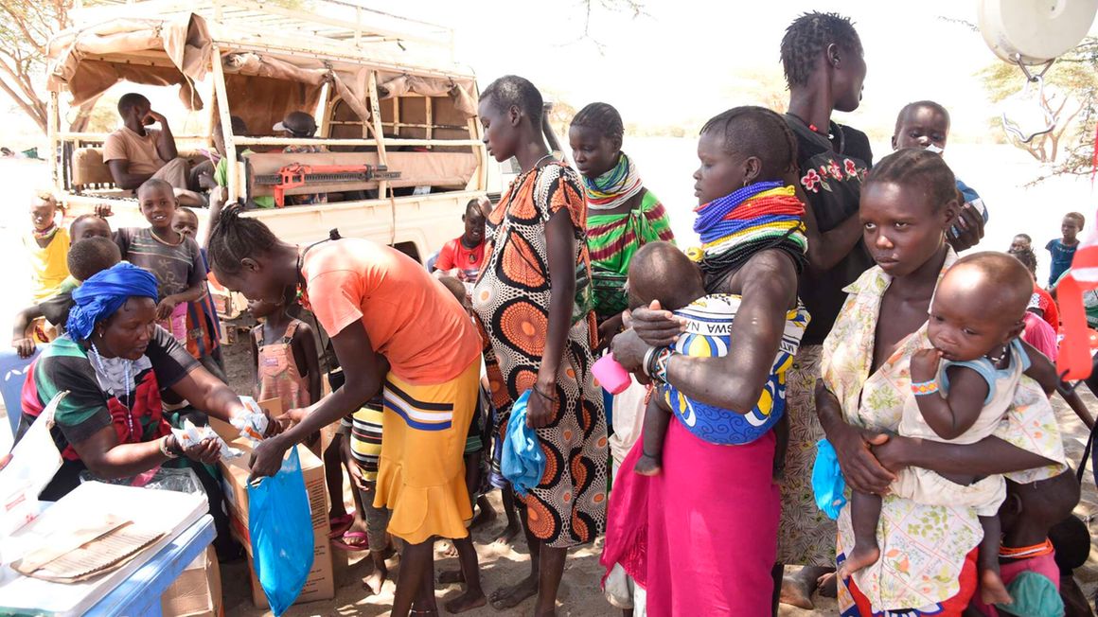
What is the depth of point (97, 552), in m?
1.759
